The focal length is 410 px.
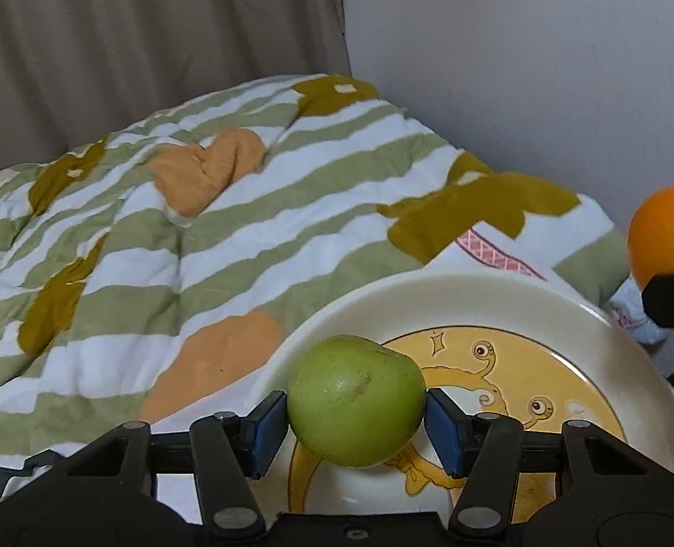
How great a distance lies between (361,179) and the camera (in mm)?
634

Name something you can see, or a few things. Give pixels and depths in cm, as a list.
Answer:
- green apple (356, 400): 13.1 cm

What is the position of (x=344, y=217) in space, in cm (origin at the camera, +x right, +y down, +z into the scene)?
(0.9, -7.4, 54.4)

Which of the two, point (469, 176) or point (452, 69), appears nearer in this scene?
point (469, 176)

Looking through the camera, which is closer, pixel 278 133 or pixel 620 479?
pixel 620 479

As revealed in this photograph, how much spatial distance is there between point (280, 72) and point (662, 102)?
1.10 meters

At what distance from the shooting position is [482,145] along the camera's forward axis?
32.56 inches

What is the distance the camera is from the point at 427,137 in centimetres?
68.4

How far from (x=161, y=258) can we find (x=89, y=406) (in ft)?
0.76

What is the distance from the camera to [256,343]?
1.299ft

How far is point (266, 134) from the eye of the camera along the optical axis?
29.44 inches

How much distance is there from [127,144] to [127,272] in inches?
18.96

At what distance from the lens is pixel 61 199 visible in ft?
2.43

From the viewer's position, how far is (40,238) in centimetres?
65.1

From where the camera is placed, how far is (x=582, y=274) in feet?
1.23

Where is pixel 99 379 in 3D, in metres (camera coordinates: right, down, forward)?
(-0.269, 0.114, 0.400)

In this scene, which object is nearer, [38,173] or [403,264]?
[403,264]

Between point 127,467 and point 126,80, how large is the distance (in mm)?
1222
